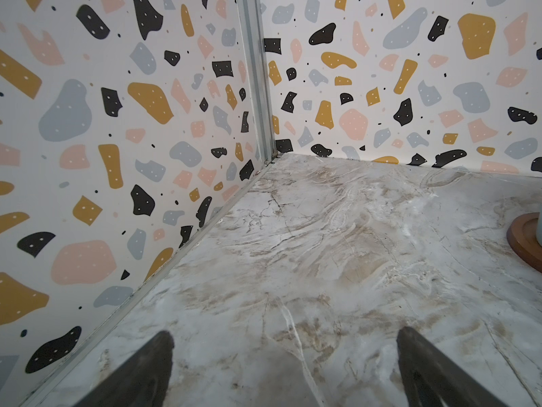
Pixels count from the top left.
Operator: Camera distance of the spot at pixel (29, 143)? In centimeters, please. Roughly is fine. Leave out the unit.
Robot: 23
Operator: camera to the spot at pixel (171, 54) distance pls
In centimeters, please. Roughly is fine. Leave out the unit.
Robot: 34
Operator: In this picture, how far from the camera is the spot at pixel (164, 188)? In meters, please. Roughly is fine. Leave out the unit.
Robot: 0.35
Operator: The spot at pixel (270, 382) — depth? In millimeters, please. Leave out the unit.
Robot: 177
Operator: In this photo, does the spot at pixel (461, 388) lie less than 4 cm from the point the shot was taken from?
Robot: no
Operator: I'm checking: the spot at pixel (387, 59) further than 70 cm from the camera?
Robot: no
